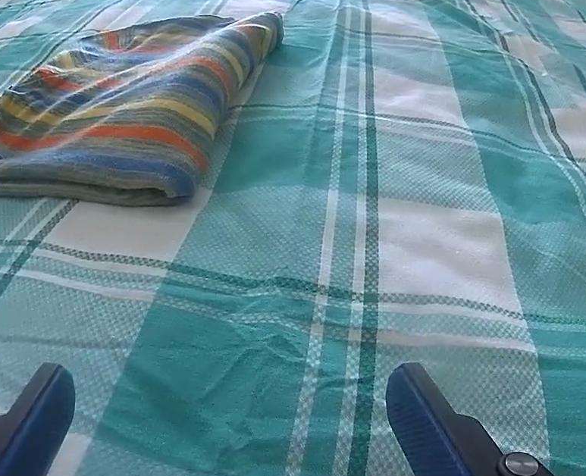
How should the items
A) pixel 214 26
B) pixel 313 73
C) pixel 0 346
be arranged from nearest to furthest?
pixel 0 346, pixel 313 73, pixel 214 26

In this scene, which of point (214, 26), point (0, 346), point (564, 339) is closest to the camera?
point (0, 346)

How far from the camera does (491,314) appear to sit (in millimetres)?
203

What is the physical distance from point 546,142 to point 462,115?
7.5cm

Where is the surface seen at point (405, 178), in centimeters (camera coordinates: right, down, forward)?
(6.9, -3.6, 27.5)

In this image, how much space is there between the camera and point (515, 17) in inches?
23.17

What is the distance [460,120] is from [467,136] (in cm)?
2.2

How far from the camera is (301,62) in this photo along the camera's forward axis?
38.9 cm

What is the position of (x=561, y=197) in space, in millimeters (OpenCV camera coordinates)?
(183, -27, 278)

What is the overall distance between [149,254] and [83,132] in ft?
0.383

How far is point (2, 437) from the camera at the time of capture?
71mm

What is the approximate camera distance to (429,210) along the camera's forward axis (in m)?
0.256

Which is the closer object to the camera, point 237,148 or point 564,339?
point 564,339

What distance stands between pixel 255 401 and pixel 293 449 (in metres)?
0.024

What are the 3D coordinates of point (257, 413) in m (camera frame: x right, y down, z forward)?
(-0.012, 0.065, 0.165)

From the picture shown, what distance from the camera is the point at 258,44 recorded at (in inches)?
14.36

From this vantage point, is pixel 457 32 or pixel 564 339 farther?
pixel 457 32

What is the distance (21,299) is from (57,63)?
27.7 cm

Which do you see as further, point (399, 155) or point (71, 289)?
point (399, 155)

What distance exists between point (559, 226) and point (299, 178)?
165 millimetres

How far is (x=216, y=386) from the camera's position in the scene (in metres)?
0.171

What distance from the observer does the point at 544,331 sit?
0.198m

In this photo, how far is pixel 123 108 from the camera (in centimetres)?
28.5
